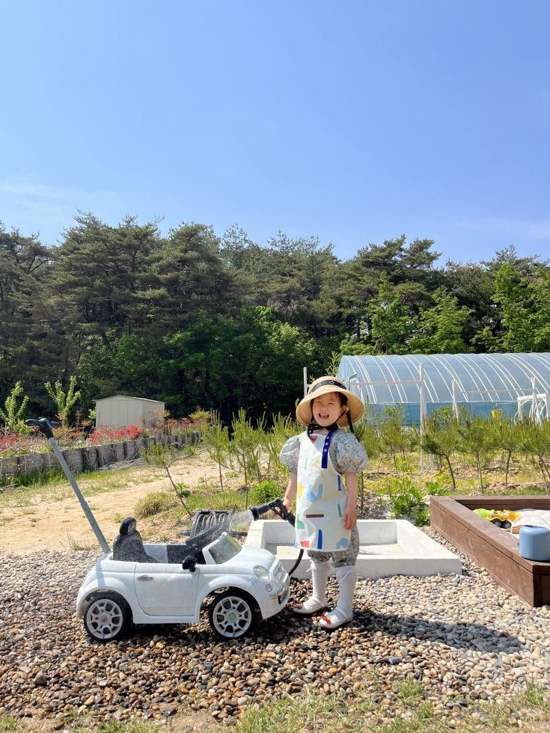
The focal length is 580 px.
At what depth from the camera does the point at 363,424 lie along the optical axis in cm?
714

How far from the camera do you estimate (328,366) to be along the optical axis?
2655 centimetres

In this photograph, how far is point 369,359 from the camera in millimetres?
18063

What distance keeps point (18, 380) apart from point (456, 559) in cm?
2463

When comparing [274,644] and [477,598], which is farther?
[477,598]

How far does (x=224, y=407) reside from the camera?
27.9 m

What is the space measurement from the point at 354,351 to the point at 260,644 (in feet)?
79.4

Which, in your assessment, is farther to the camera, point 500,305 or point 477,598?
point 500,305

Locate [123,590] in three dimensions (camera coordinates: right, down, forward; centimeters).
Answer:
(-84, 125, 321)

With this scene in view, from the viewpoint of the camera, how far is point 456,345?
81.5ft

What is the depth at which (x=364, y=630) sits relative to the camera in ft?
10.6

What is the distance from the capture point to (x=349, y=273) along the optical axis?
3010cm

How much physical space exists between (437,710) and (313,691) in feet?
1.77

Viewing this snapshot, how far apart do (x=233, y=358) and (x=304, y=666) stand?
929 inches

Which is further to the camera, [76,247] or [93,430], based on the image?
[76,247]

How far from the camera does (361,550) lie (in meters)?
5.14

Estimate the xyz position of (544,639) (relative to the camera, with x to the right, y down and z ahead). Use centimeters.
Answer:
(145, 147, 311)

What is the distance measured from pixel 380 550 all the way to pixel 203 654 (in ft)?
8.44

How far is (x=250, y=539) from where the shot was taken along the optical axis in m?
4.84

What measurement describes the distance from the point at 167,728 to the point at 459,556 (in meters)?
3.06

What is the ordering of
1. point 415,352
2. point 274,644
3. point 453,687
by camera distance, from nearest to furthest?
1. point 453,687
2. point 274,644
3. point 415,352

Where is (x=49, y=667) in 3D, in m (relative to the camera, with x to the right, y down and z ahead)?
(-1.16, 1.55, 2.97)

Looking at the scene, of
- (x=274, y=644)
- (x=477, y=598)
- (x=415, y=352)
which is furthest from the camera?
(x=415, y=352)
